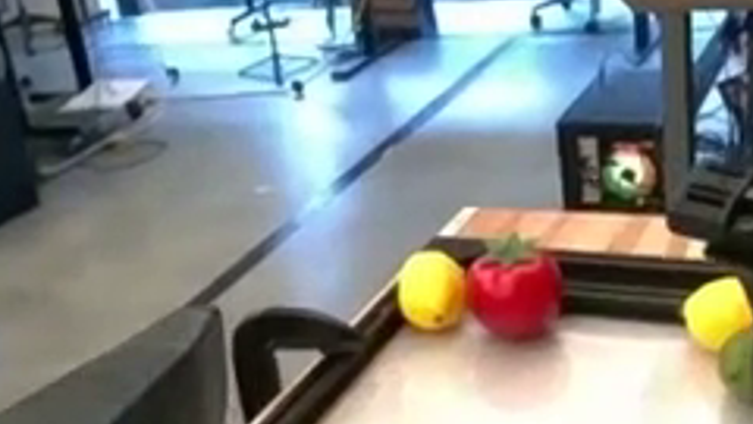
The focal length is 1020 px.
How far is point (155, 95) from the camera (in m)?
4.907
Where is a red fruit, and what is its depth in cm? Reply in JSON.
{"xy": [516, 277], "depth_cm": 72.6}
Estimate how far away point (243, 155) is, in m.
4.009
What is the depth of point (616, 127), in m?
2.344
